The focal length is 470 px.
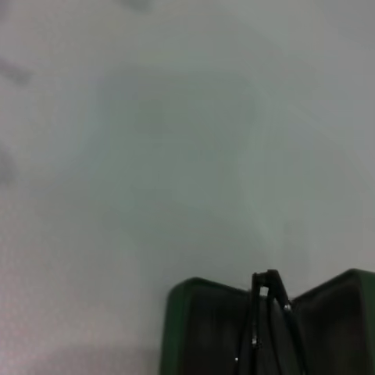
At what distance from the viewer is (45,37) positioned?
0.24 m

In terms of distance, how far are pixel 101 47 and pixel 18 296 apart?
13.9cm

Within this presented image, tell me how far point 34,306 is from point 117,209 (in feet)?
0.19

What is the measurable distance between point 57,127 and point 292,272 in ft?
0.51

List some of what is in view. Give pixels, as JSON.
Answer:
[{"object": "thin black-framed glasses", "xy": [266, 323]}]

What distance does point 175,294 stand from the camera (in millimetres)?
219

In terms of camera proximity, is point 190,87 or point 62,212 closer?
point 62,212

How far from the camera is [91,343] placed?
7.71 inches

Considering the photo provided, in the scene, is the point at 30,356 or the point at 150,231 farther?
the point at 150,231

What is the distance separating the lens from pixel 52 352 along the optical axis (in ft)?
0.61

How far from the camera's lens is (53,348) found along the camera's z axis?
18.7 centimetres

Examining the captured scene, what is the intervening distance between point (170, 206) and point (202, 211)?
0.067ft

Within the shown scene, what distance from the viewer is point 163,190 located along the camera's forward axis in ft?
0.80

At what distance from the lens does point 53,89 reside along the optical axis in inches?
9.06

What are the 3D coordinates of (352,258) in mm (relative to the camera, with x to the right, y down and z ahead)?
(109, 47, 314)

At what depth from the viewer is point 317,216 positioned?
1.013 feet

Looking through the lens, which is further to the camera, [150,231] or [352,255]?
[352,255]

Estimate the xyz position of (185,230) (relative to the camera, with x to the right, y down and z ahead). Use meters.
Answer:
(-0.001, 0.022, 0.244)
